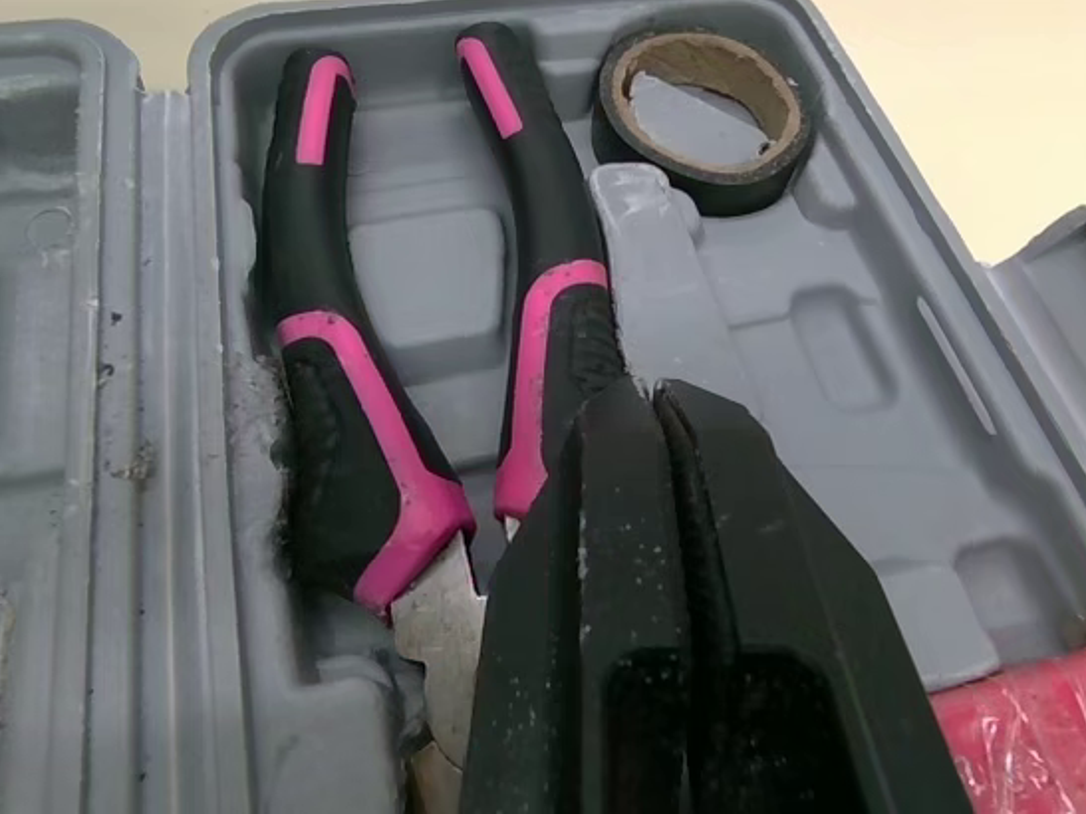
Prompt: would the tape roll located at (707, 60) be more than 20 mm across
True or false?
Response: True.

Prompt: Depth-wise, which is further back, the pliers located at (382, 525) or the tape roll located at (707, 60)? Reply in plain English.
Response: Between the pliers located at (382, 525) and the tape roll located at (707, 60), the object deeper in the scene is the tape roll.

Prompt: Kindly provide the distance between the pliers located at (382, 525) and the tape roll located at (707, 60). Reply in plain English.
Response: Straight-line distance, the pliers located at (382, 525) to the tape roll located at (707, 60): 0.111 m.

